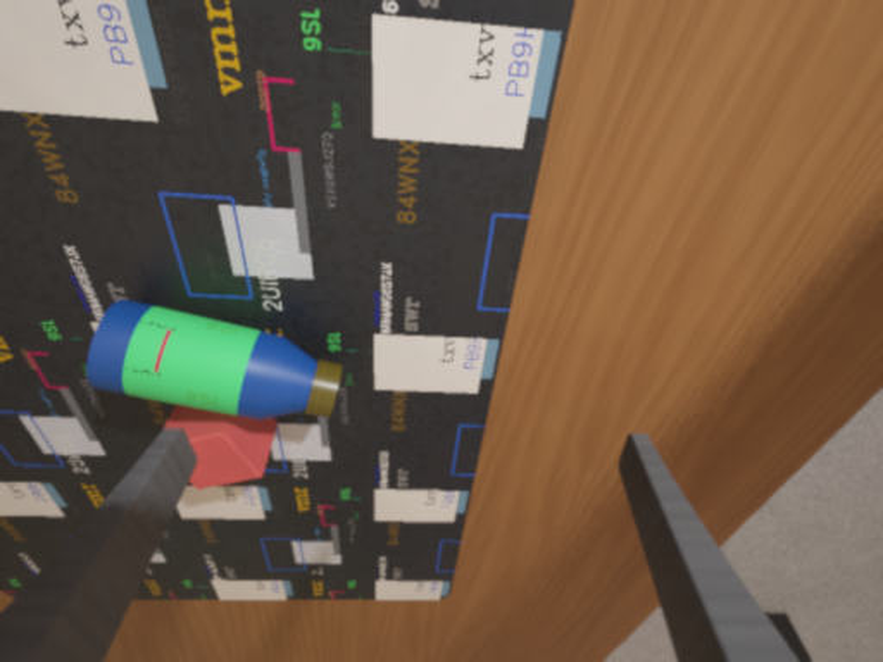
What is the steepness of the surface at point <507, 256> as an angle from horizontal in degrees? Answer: 0
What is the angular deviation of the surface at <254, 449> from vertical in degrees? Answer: 0
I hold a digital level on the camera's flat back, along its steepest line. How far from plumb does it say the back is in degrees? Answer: 51
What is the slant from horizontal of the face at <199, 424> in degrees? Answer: 90
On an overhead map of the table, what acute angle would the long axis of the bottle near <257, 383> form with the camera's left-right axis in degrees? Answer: 19
